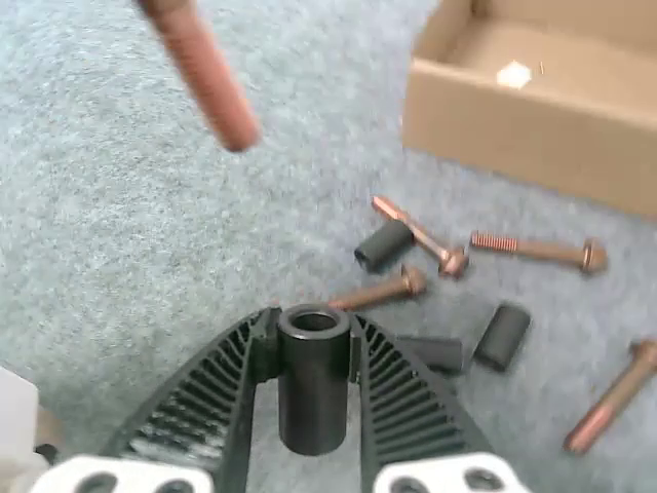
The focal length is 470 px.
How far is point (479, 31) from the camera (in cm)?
39.2
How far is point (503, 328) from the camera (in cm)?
24.1
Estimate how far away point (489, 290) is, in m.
0.266
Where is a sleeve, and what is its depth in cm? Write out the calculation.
Pixel: (312, 390)
Edge pixels: (314, 304), (314, 455)
Span in pixels = 455 - 304 = 151 px
Actual span: about 4.3 cm
Distance = focal length * actual span / span in pixels = 470 * 4.3 / 151 = 13.4 cm
